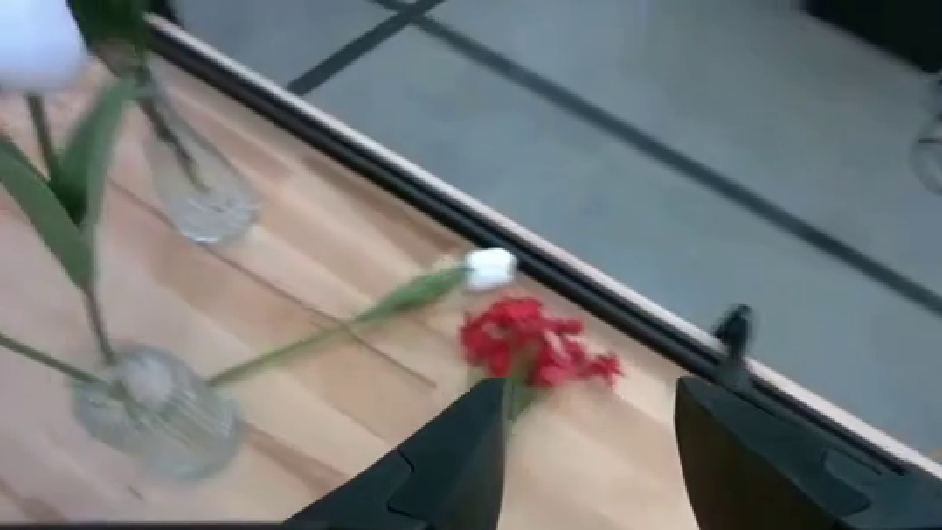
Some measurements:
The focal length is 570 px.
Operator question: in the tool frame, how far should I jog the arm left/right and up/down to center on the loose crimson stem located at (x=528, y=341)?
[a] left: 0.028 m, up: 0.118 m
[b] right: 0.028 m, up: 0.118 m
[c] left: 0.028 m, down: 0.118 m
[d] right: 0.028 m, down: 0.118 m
c
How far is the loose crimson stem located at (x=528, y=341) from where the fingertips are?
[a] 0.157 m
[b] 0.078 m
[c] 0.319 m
c
